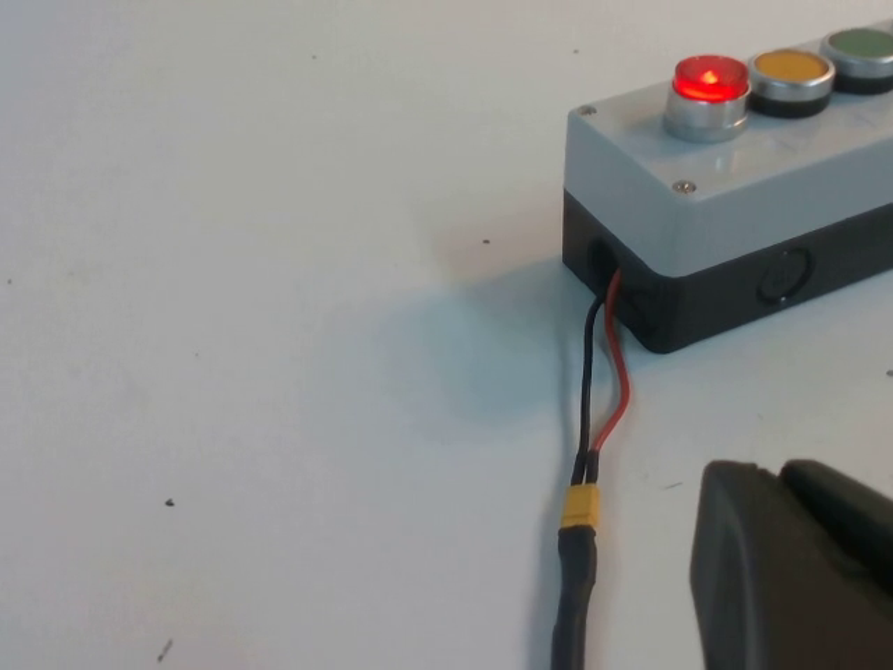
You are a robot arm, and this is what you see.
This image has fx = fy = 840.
Not the length, the width: how wide is the yellow sleeve at x=579, y=507? Tell me briefly.
Answer: 1 cm wide.
At what distance from the camera does the yellow sleeve at x=579, y=507 appear? Tell me briefly.
Answer: Around 25 cm.
